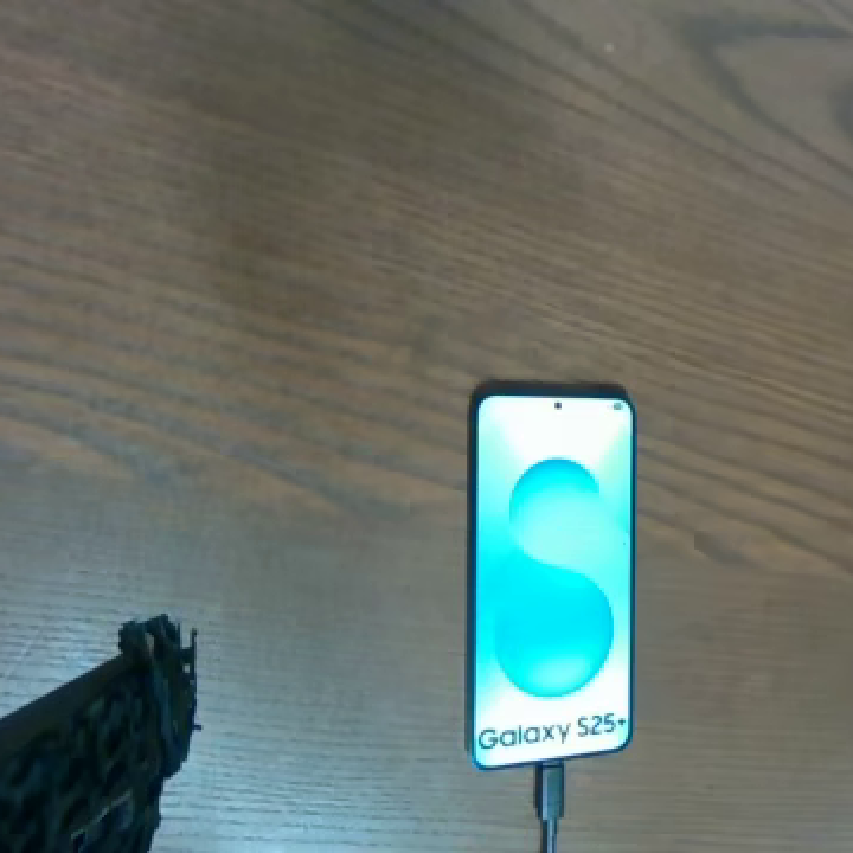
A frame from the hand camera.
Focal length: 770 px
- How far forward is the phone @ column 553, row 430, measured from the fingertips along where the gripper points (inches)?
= 9.0
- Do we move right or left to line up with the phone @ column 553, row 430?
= right
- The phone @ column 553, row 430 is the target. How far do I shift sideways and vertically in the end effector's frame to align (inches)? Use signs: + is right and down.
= [0.4, 3.0]
